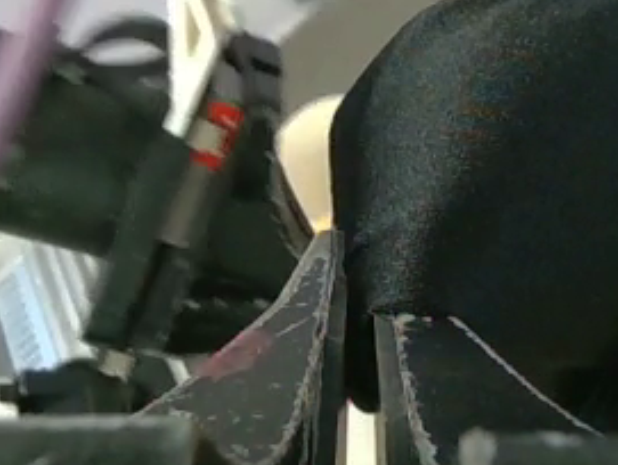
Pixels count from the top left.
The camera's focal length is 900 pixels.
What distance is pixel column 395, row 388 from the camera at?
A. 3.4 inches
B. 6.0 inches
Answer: A
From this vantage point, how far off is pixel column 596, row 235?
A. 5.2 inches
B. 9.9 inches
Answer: A
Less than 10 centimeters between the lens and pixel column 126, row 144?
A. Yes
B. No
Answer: B
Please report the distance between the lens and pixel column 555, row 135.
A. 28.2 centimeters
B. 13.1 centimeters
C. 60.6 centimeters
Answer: B
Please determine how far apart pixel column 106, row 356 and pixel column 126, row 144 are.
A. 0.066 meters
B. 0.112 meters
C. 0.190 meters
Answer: A
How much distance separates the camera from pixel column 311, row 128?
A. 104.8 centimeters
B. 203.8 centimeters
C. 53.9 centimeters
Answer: C
